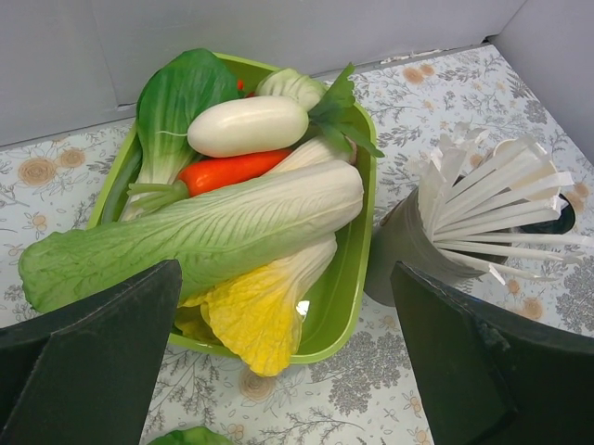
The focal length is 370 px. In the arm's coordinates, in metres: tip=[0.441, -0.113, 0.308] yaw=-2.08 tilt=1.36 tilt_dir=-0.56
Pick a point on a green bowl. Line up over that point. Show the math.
Green bowl: at (335, 297)
Spot straight below the gripper: (241, 336)
Error right in the image ≈ 0.113 m
Error up in the image ≈ 0.066 m
Image right, in the arm's axes = (cos(yaw), sin(yaw)) = (cos(-2.08), sin(-2.08)) = (-0.487, -0.873)
Image up, in the arm's axes = (-sin(yaw), cos(yaw)) = (0.873, -0.487)
Move = error right × image right + error up × image up = 0.113 × (-0.487, -0.873) + 0.066 × (0.873, -0.487) = (0.003, -0.131) m
New position = tip + move = (0.441, -0.113) + (0.003, -0.131) = (0.444, -0.244) m
Length of the move = √(0.003² + (-0.131)²) = 0.131 m
Lined up already (within 0.02 m)? 0.131 ≥ 0.02, so no
